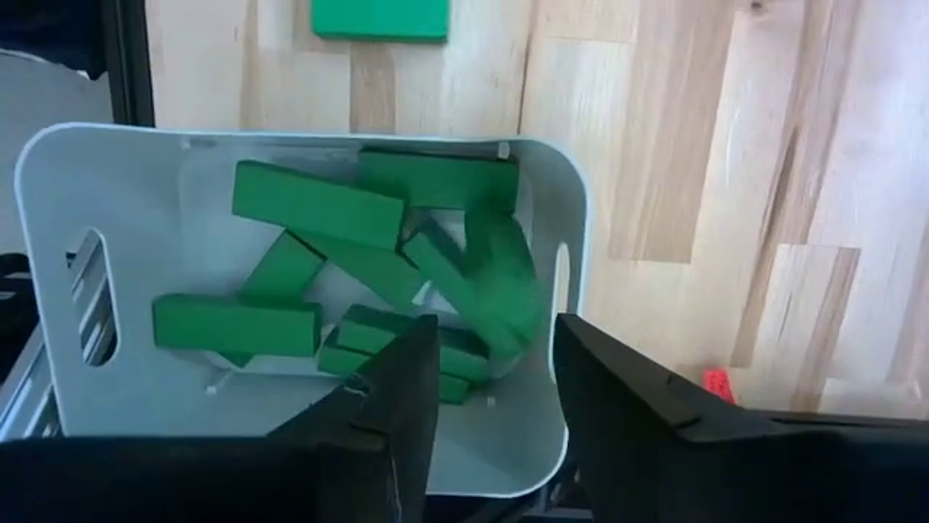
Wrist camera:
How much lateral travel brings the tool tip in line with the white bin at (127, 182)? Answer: Left by 0.156 m
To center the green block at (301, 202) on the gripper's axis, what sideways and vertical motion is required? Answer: Left by 0.083 m, up by 0.004 m
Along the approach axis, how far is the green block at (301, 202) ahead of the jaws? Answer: 0.112 m
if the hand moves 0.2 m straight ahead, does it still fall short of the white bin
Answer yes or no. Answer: No
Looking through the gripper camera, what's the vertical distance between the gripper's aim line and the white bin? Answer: Up by 0.015 m
